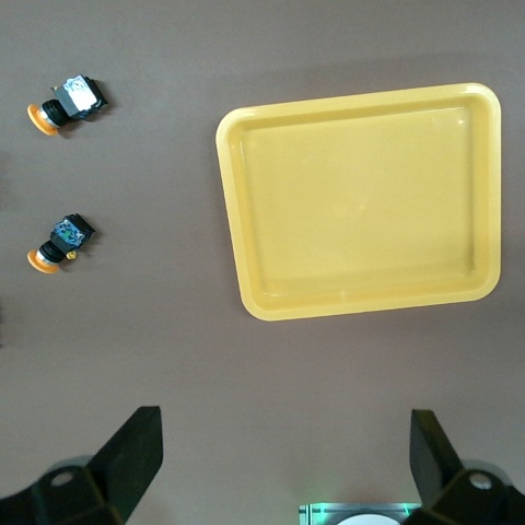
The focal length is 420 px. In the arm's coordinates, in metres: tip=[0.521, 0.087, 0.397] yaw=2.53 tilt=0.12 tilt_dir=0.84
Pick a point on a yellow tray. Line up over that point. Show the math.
Yellow tray: pixel (360, 101)
Where the gripper would land: (311, 237)
Error right in the picture ≈ 0.060 m
Error up in the picture ≈ 0.165 m
Picture right, in the arm's axes = (cos(yaw), sin(yaw)) = (cos(2.53), sin(2.53)) = (-0.819, 0.574)
Picture up, in the arm's axes = (-sin(yaw), cos(yaw)) = (-0.574, -0.819)
Move = error right · picture right + error up · picture up = 0.060 · (-0.819, 0.574) + 0.165 · (-0.574, -0.819) = (-0.144, -0.101) m
Goal = tip + move = (0.521, 0.087) + (-0.144, -0.101) = (0.377, -0.014) m
Length of the move = √((-0.144)² + (-0.101)²) = 0.176 m
Lined up before the move (within 0.02 m)? 0.176 ≥ 0.02, so no
